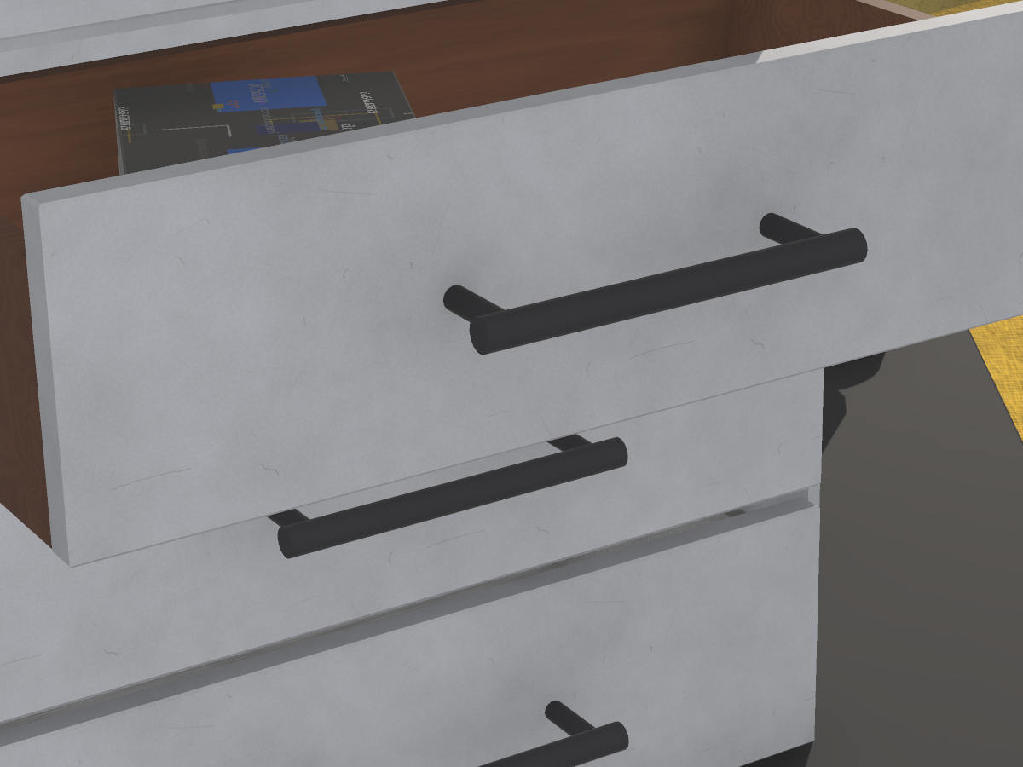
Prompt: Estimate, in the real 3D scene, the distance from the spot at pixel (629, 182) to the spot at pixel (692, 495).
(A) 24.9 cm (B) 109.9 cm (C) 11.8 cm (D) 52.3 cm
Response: (A)

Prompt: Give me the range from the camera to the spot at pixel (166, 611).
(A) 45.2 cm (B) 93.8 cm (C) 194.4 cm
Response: (B)

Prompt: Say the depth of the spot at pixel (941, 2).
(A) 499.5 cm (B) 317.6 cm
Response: (A)

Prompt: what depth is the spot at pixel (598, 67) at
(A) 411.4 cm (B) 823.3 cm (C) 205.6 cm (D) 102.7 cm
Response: (D)

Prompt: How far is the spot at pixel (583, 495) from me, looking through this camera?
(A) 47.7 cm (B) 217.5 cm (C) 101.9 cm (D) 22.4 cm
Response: (C)

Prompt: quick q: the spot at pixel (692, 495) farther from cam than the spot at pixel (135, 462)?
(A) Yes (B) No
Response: (A)

